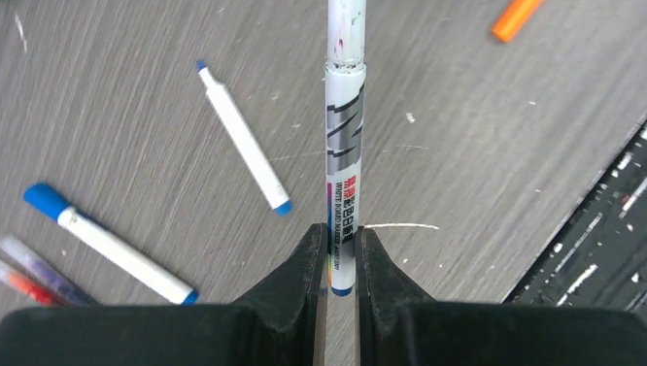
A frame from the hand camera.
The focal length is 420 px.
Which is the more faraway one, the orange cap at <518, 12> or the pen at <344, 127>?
The orange cap

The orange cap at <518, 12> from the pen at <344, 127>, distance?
172 mm

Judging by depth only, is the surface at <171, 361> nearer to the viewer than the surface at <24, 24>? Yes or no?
Yes

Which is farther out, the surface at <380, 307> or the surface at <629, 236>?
The surface at <629, 236>

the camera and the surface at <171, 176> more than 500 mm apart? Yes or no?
No

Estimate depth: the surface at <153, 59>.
281 mm

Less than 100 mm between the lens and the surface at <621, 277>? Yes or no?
No

